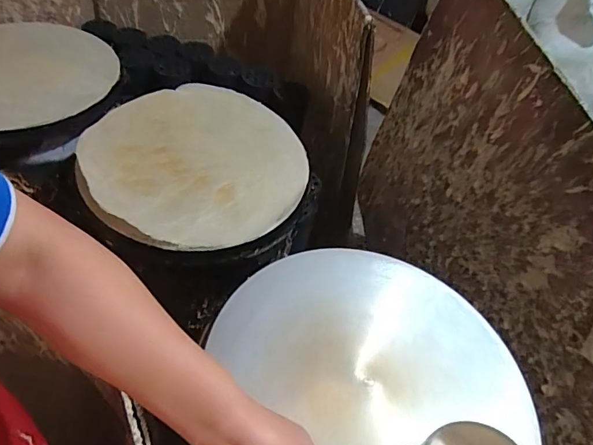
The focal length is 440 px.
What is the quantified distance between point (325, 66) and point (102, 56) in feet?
2.335

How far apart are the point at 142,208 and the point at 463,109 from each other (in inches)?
32.44

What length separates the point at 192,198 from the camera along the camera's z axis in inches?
26.82

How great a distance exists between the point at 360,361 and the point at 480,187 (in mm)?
595

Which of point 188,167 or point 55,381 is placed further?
point 55,381

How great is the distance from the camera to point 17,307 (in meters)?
0.312

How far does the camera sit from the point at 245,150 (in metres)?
0.769

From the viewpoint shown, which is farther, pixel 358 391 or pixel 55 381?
pixel 55 381

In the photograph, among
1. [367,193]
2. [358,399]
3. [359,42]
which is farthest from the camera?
[367,193]

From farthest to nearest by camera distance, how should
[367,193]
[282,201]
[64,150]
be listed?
[367,193] > [64,150] > [282,201]

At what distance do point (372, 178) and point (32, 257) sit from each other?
57.47 inches

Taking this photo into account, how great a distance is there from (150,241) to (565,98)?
2.352 feet

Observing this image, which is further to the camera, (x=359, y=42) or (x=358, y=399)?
(x=359, y=42)

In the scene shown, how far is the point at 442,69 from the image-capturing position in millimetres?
1244

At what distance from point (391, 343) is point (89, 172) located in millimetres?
498

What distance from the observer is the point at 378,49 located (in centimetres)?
268.8

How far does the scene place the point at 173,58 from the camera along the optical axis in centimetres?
121.2

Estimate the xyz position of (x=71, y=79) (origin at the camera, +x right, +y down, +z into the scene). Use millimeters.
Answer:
(-438, -276, 810)

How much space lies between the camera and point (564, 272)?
2.443 ft

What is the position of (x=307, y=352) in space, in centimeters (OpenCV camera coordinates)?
(1.0, 15.6, 54.4)

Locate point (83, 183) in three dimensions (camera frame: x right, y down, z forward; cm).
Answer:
(-32.2, -5.8, 63.6)

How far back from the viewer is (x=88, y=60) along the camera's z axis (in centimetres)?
85.5

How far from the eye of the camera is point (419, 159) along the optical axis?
128.3 centimetres
